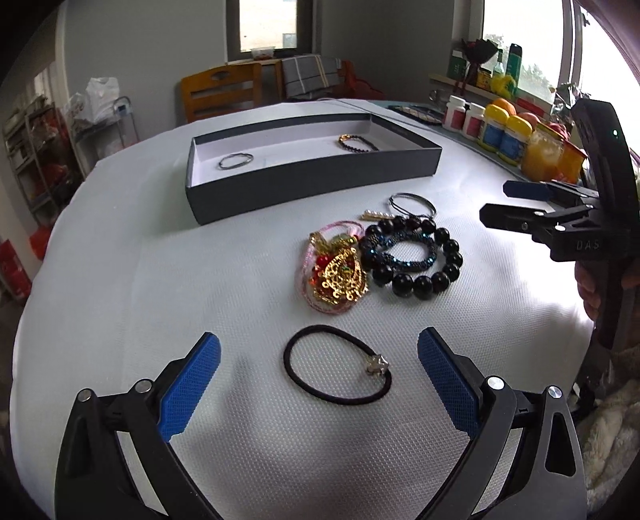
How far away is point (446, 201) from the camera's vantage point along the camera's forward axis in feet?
0.813

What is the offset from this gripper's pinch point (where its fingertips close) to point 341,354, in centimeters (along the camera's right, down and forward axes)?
(1.2, 1.6, 0.2)

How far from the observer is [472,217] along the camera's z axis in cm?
22.9

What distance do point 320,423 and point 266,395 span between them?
0.032m

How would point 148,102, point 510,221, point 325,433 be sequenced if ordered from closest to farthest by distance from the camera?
point 325,433 → point 510,221 → point 148,102

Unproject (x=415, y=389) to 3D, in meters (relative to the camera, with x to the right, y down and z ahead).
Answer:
(0.052, 0.069, 0.117)

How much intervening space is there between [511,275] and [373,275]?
0.453 ft

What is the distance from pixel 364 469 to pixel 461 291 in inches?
5.42

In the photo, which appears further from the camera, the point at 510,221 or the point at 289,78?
the point at 289,78

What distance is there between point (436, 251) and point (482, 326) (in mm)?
71

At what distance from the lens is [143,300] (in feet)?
0.495

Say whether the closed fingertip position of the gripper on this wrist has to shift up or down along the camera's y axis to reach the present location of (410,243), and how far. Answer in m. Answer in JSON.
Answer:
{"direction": "up", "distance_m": 0.052}

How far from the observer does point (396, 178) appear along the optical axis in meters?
0.267

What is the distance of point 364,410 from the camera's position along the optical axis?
110 mm

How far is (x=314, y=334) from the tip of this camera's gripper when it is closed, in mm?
13

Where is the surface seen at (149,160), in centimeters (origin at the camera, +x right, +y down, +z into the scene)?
(-31.2, -19.0, 34.3)

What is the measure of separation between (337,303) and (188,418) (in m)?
0.107

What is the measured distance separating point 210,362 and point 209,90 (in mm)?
1346

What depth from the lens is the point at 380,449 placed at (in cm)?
9.5

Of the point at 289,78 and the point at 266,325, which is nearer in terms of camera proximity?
the point at 266,325

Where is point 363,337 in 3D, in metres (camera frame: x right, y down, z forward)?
(0.026, 0.043, 0.140)

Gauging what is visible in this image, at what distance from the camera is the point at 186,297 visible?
155mm

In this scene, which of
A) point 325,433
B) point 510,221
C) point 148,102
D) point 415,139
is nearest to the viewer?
point 325,433

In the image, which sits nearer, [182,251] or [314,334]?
[314,334]

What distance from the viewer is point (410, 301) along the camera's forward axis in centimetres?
15.7

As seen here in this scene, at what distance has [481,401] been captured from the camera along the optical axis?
2.22 inches

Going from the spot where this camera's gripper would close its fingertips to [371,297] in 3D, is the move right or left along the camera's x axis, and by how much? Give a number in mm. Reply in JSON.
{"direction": "right", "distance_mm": 34}
